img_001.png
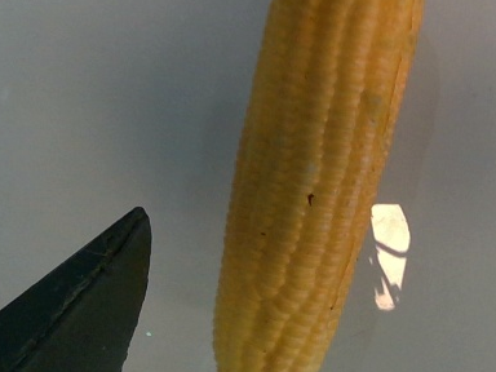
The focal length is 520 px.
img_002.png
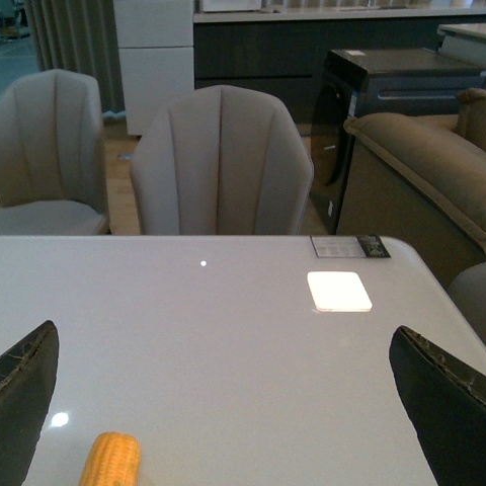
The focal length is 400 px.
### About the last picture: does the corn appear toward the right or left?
Left

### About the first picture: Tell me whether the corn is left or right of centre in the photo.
Right

